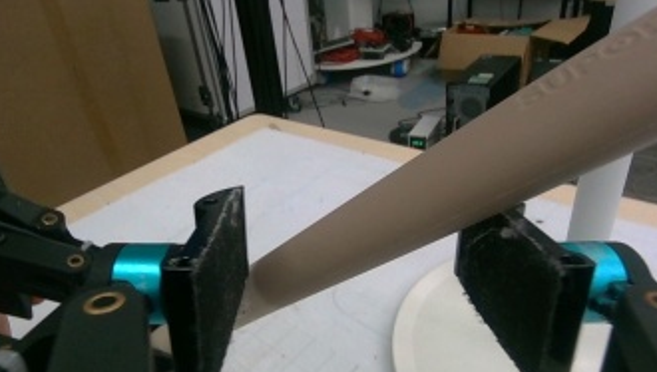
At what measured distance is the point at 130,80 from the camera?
1814mm

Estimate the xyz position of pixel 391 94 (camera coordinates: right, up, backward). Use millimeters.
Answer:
(388, 570, -2749)

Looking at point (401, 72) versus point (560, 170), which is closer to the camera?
point (560, 170)

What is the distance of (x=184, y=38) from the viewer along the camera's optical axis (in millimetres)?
2144

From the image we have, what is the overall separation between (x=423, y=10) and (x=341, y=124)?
1.597 meters

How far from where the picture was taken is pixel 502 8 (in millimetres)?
3195

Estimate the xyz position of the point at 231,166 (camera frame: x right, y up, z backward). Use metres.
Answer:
(-0.129, 0.026, -0.575)

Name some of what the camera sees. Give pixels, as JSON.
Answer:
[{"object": "handle", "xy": [484, 154]}]

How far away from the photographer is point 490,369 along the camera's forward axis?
0.267m

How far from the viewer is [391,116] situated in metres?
2.456

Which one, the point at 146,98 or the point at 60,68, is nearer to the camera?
the point at 60,68

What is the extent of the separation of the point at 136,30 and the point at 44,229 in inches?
74.29

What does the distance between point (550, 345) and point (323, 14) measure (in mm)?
3332

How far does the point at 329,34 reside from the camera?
10.542 ft

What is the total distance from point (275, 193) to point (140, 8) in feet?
5.330

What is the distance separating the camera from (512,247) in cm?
7.8

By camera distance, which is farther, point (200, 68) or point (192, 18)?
point (200, 68)

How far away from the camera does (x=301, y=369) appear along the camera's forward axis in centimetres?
29.1
